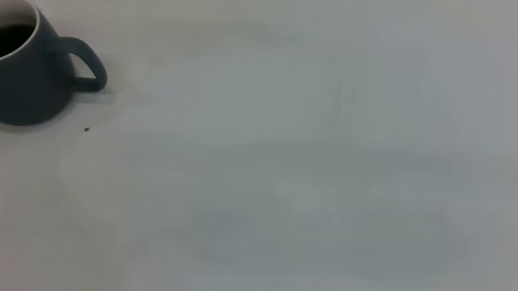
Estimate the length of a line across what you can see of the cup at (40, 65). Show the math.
Physical size ~ 10.2 cm
Endpoints: (40, 11), (40, 123)
Apparent size = 123 - 11 = 112 px
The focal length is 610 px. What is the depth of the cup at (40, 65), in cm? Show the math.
Depth = focal length * physical size / apparent size = 610 * 10.2 / 112 = 55.6 cm
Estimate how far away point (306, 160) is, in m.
0.555
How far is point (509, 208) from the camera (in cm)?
53.1
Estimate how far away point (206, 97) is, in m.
0.591
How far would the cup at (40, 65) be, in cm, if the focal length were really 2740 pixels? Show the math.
Depth = focal length * physical size / apparent size = 2740 * 10.2 / 112 = 249.5 cm
